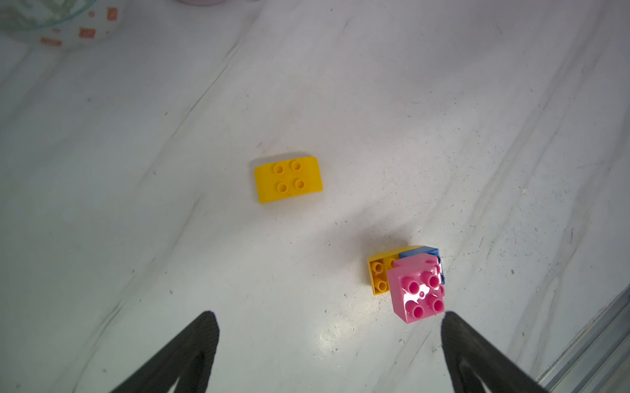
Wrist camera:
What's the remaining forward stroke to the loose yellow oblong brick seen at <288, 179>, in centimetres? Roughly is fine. 12 cm
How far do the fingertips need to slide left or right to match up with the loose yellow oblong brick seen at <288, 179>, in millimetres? Left: 34 mm
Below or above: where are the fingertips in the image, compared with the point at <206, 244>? Below
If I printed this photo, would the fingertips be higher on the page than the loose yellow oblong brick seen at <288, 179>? No
